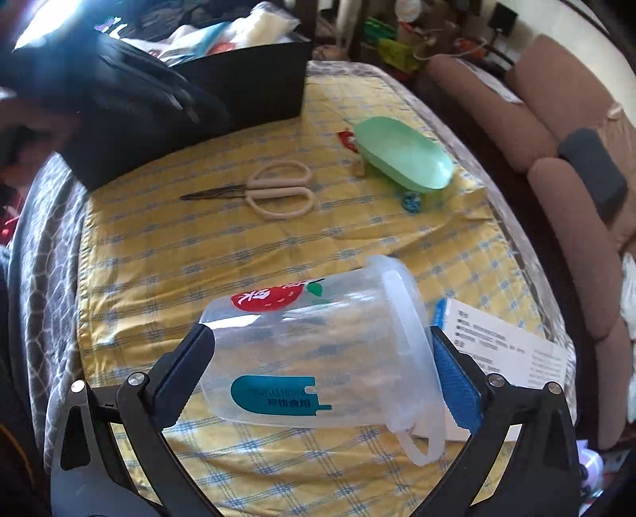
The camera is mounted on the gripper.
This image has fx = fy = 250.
<question>which of the surface at column 377, row 217 and the surface at column 234, row 290 does the camera see from farther away</question>
<answer>the surface at column 377, row 217</answer>
<question>Between the surface at column 144, row 288 and the surface at column 496, row 273, which is nearer the lens?</question>
<answer>the surface at column 144, row 288</answer>
<question>Which has more distance from the camera: the surface at column 266, row 234 or the surface at column 320, row 70?</question>
<answer>the surface at column 320, row 70</answer>
<question>what is distance of the surface at column 295, row 68 to the camera</question>
<answer>approximately 23.5 centimeters</answer>
<question>Checking: how far is the surface at column 295, row 68 from the surface at column 377, row 217?</question>
<answer>approximately 20.9 centimeters</answer>
<question>I'm wondering how far the surface at column 320, row 70 is from the surface at column 144, row 288.</question>
<answer>approximately 49.1 centimeters</answer>
